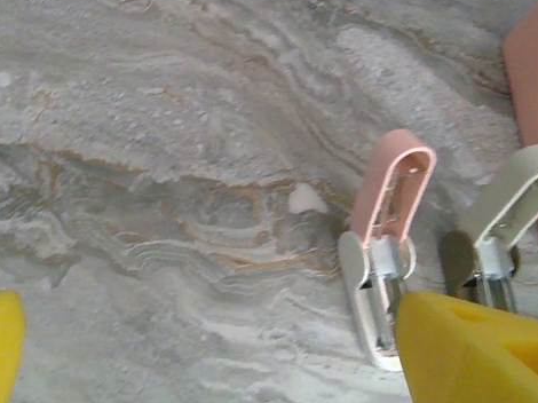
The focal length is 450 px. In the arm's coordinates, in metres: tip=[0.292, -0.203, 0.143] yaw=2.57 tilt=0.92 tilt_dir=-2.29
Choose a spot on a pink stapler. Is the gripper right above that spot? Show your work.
Pink stapler: pixel (377, 255)
Going straight down, the gripper lands at: (160, 347)
Offset right in the image ≈ 0.101 m
Offset up in the image ≈ 0.040 m
Image right, in the arm's axes = (cos(yaw), sin(yaw)) = (cos(2.57), sin(2.57)) = (-0.841, 0.541)
Image up, in the arm's axes = (-sin(yaw), cos(yaw)) = (-0.541, -0.841)
Move = offset right × image right + offset up × image up = 0.101 × (-0.841, 0.541) + 0.040 × (-0.541, -0.841) = (-0.107, 0.021) m
Target = tip + move = (0.292, -0.203) + (-0.107, 0.021) = (0.185, -0.182) m
Length of the move = √((-0.107)² + 0.021²) = 0.109 m
Lined up (within 0.02 m)? 0.109 ≥ 0.02, so no
